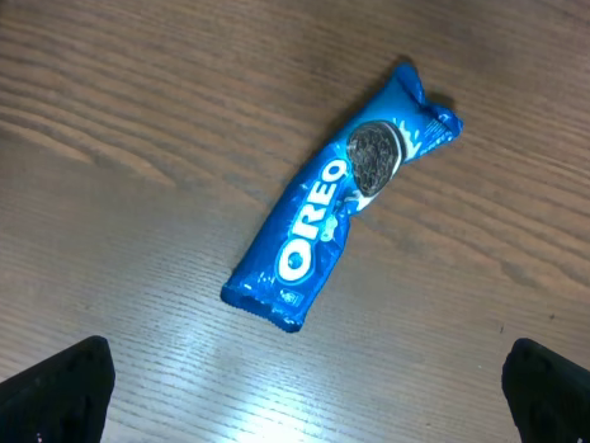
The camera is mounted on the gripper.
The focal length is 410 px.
The gripper's remaining advance to be level with the blue Oreo biscuit wrapper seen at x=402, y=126 is nineteen centimetres.
The blue Oreo biscuit wrapper is positioned to the gripper's right.
